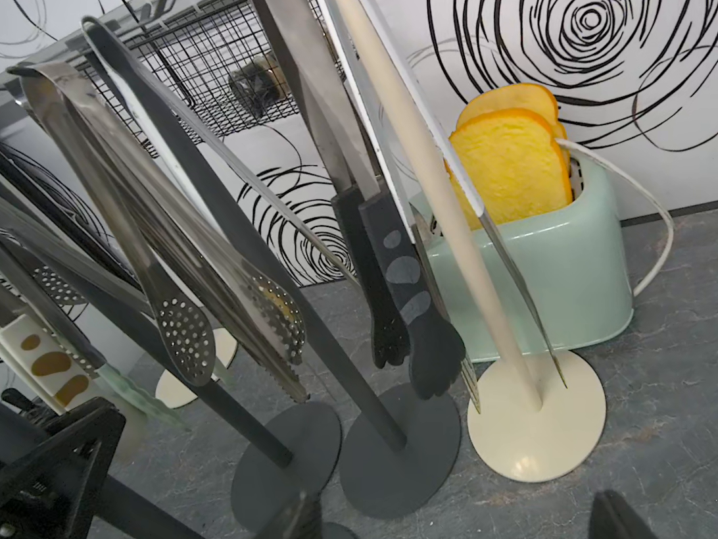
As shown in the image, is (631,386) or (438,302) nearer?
(438,302)

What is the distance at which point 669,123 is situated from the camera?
456 mm

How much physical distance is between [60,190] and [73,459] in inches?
28.75

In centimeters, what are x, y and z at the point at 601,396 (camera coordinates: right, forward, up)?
(23.3, 38.6, -11.4)

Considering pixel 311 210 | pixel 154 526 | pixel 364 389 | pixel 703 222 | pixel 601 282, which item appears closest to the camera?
pixel 154 526

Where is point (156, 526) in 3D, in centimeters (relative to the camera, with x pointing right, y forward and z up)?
(-11.9, 30.9, -14.8)

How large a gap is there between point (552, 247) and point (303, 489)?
0.357 metres

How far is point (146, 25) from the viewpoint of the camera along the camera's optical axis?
56.1cm

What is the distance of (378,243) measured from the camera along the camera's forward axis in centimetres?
23.3

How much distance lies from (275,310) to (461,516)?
263 mm

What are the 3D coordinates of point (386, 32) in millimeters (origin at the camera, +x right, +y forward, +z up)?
(13, 192, 96)

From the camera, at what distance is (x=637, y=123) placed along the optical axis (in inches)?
18.54

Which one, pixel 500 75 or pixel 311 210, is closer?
pixel 500 75

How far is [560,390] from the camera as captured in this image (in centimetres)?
41.3

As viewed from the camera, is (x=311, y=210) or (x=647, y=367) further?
(x=311, y=210)

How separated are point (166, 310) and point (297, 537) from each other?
23.2 centimetres

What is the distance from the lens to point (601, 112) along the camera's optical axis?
48.1 centimetres

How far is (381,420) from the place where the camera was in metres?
0.445

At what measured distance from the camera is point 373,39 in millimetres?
216

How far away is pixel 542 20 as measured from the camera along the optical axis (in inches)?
17.56

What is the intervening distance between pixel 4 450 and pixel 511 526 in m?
0.342

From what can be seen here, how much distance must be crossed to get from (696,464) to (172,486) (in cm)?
59.3

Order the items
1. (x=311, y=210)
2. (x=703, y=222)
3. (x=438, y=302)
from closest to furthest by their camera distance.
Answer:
(x=438, y=302) → (x=703, y=222) → (x=311, y=210)
